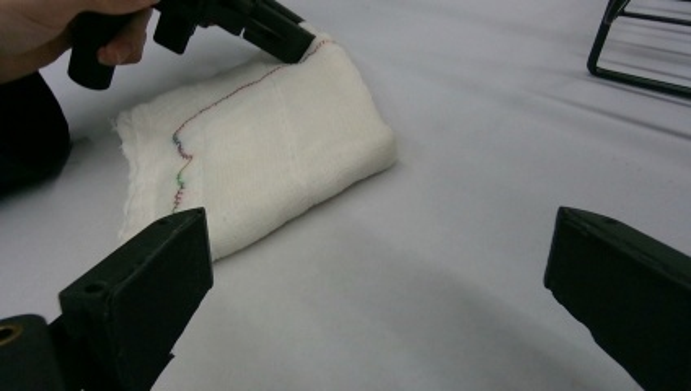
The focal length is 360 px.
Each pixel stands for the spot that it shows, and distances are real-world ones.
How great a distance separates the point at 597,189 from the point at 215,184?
174 mm

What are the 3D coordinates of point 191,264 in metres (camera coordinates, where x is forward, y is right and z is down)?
(0.081, -0.035, 0.016)

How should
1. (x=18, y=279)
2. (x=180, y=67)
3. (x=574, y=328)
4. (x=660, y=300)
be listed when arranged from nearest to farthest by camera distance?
(x=660, y=300), (x=574, y=328), (x=18, y=279), (x=180, y=67)

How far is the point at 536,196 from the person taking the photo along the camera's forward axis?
15.1 cm

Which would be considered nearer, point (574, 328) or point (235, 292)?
point (574, 328)

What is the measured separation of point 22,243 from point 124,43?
0.132 m

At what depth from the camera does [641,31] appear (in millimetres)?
195

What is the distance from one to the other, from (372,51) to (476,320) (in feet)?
0.600

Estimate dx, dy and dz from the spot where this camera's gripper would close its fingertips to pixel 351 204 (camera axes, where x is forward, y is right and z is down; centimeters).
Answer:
(5.7, -0.6, -0.2)

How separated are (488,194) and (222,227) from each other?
0.122 metres

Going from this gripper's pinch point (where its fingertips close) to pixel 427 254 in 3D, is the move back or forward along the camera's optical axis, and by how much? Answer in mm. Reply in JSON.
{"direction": "forward", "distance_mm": 34}

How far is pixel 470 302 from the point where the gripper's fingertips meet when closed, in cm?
5.4

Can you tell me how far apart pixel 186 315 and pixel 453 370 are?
89 millimetres

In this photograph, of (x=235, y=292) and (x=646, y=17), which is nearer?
(x=235, y=292)

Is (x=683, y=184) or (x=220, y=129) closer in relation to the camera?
(x=683, y=184)

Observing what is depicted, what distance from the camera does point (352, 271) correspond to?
0.149m

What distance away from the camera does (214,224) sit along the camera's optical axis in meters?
0.165

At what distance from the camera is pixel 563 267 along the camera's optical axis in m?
0.084

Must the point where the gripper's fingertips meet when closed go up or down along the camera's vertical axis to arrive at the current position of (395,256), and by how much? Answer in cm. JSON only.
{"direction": "down", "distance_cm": 1.9}

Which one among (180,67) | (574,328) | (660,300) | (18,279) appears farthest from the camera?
(180,67)

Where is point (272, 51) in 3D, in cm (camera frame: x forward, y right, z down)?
(22.3, -4.5, -9.1)

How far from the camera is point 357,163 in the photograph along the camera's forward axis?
16.9 cm

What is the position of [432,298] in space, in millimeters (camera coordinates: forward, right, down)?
(136, 34, 40)

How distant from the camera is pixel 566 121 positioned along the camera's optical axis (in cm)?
17.1

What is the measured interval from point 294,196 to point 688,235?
6.13 inches

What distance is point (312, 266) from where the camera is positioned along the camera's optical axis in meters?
0.154

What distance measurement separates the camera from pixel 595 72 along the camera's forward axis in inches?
7.15
